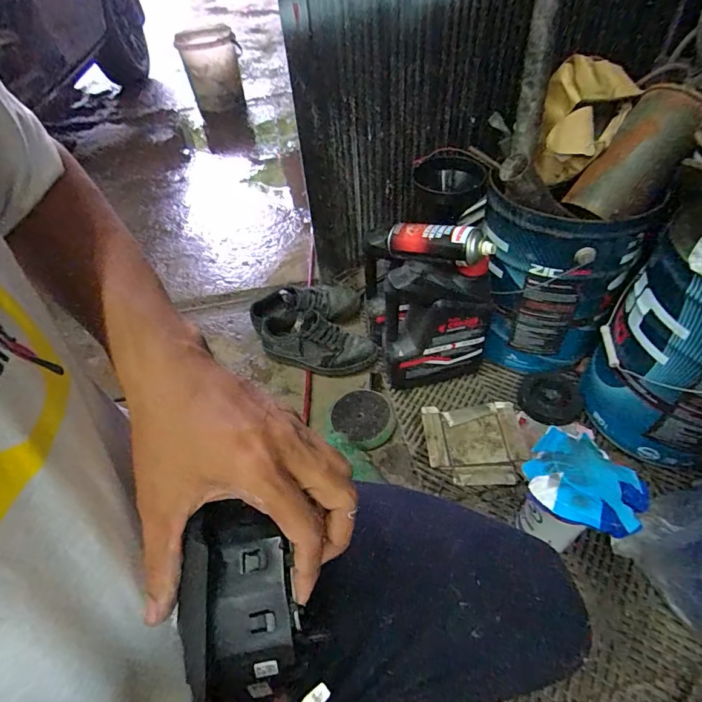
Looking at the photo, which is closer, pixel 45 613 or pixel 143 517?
pixel 45 613

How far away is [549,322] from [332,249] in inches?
22.67

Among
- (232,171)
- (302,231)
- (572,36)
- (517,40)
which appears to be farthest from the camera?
(232,171)

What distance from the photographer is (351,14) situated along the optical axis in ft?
2.557

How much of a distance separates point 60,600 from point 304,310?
0.835 metres

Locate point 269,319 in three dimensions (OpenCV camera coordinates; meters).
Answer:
(-0.190, -0.074, 1.008)

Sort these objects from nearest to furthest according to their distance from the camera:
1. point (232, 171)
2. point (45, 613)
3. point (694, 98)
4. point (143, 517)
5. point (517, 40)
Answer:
1. point (45, 613)
2. point (143, 517)
3. point (694, 98)
4. point (517, 40)
5. point (232, 171)

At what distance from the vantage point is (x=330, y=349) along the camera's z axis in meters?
0.972

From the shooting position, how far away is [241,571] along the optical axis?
257 mm

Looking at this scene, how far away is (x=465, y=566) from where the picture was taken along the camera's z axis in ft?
1.224

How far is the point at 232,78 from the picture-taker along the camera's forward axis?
2132 millimetres

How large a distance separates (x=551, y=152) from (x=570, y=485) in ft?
1.793

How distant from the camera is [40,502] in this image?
7.79 inches

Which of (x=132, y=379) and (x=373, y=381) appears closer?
(x=132, y=379)

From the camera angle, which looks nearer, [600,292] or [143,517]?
[143,517]

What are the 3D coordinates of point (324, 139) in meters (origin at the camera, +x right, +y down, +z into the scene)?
(-0.056, -0.451, 0.922)

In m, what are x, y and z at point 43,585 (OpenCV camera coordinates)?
(-0.144, 0.110, 0.202)

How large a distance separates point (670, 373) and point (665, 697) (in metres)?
0.433

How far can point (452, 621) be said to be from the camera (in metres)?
0.354

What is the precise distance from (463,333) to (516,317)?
0.108 metres

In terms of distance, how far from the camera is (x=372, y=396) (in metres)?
0.925

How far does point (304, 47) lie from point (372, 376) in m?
0.651

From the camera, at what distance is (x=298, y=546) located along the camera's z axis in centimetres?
24.4
